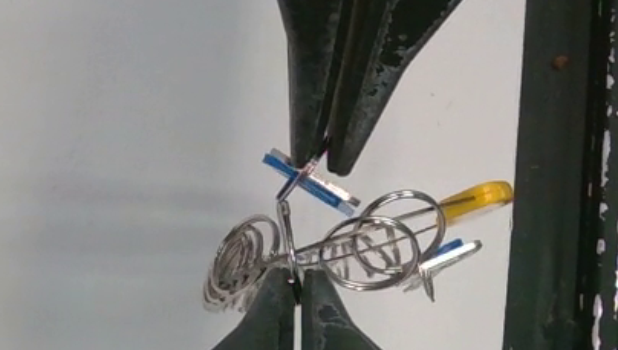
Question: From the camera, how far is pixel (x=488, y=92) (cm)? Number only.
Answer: 33.7

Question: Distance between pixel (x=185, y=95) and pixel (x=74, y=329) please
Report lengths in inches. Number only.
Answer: 5.8

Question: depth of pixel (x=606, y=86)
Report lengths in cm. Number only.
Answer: 32.3

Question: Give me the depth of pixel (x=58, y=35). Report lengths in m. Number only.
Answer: 0.399

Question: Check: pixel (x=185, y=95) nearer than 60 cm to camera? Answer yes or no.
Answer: yes

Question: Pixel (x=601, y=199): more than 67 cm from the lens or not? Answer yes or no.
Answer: no

